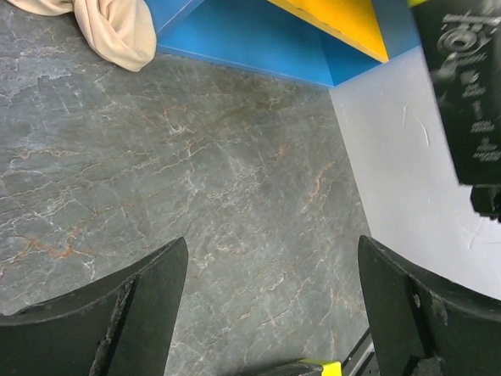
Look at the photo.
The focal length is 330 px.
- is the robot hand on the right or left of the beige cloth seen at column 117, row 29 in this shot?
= right
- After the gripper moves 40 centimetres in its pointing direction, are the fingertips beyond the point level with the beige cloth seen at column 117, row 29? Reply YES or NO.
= YES.
